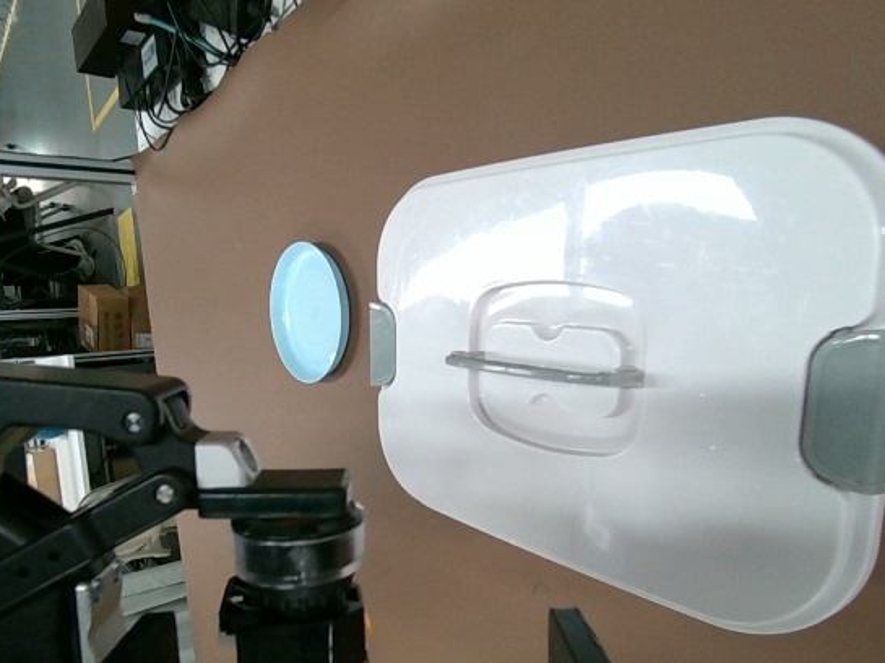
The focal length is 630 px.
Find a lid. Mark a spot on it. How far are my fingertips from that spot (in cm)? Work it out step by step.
Where the fingertips would meet: pixel (363, 621), depth ≈ 16.4 cm
Lid: pixel (613, 317), depth ≈ 33.3 cm
Ahead = object depth − fingertip depth = 33.3 − 16.4 = 16.9 cm
Right of the fingertips ≈ 12.1 cm
Down from the fingertips ≈ -9.9 cm
Straight-line distance = √(ahead² + right² + down²) = √(16.9² + 12.1² + (-9.9)²) = 23.0 cm
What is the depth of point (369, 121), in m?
0.698
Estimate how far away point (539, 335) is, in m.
0.372
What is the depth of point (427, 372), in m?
0.449
